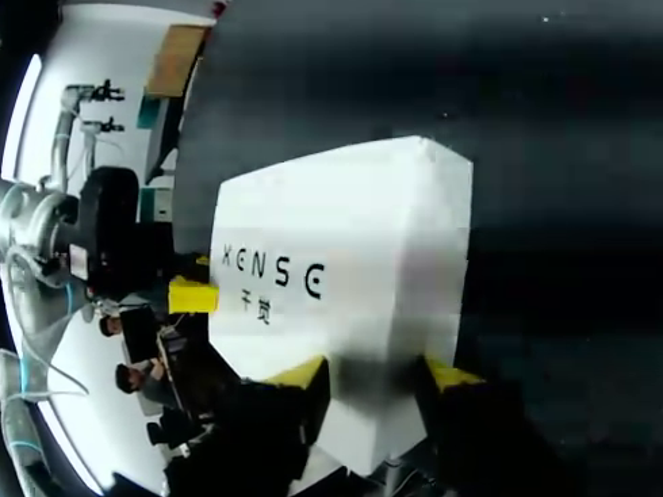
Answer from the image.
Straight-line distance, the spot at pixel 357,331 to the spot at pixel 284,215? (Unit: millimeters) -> Looks like 68 mm.
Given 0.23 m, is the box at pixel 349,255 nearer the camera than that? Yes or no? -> yes
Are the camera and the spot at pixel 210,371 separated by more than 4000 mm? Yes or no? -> no
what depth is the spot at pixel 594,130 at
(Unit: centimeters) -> 7.1 cm, roughly.
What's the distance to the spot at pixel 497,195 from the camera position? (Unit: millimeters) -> It's roughly 110 mm from the lens.
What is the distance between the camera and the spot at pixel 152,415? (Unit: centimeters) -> The spot at pixel 152,415 sits about 246.8 cm away.
